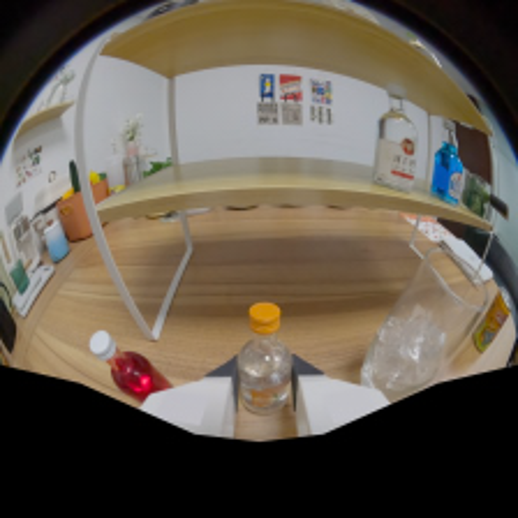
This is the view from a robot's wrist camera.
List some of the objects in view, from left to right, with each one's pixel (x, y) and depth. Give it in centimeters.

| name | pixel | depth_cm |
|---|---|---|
| red liquid bottle | [135, 375] | 10.1 |
| wooden shelf | [248, 181] | 12.2 |
| clear liquor bottle | [396, 144] | 10.4 |

